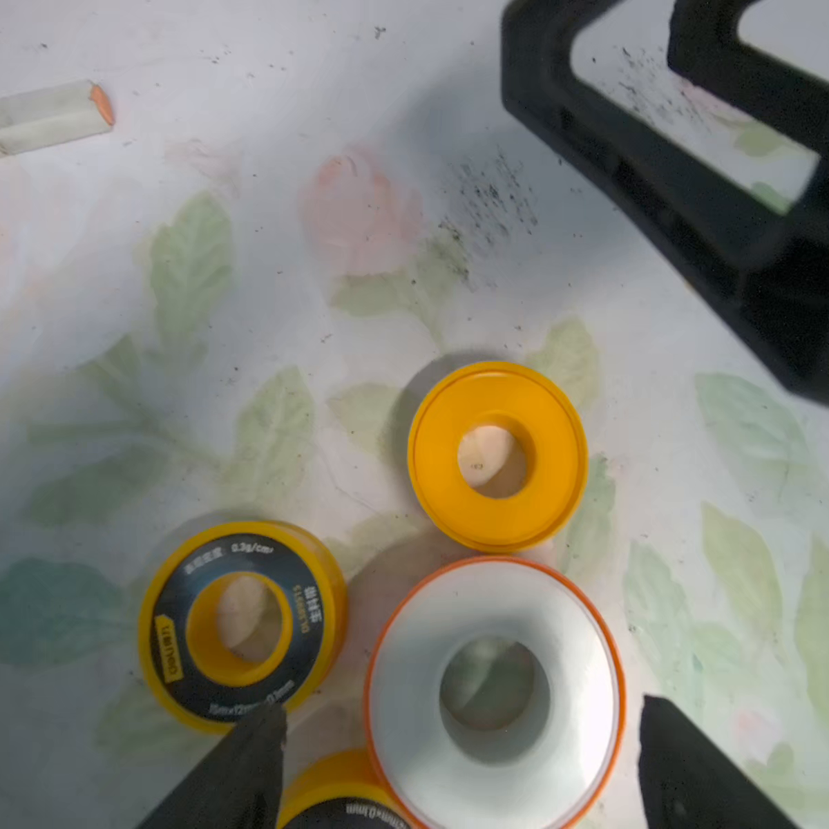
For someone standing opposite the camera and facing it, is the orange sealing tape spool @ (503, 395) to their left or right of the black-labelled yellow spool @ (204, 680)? Left.
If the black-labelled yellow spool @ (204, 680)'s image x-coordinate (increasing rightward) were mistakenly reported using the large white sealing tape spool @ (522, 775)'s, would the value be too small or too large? Too large.
